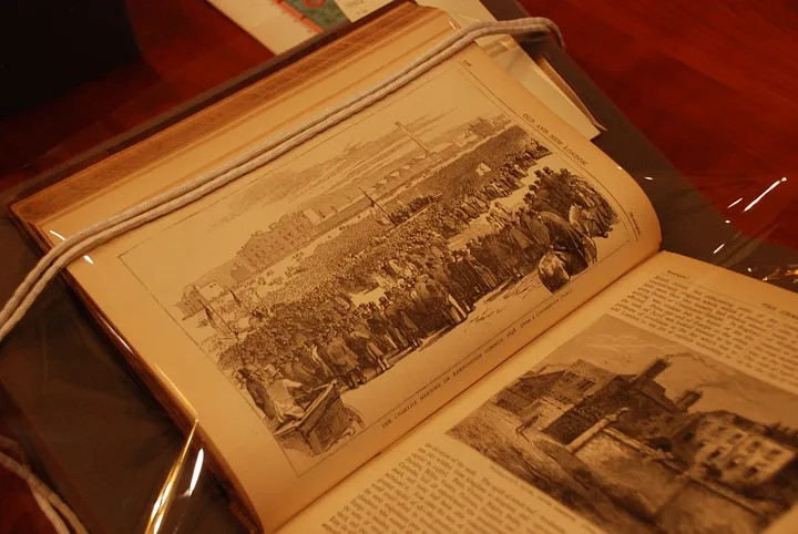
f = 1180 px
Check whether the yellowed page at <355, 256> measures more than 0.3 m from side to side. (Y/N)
N

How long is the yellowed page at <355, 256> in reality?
The overall length of the yellowed page at <355, 256> works out to 25.0 cm.

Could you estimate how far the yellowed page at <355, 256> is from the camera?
From the viewpoint of this photo, the yellowed page at <355, 256> is 57.3 cm away.

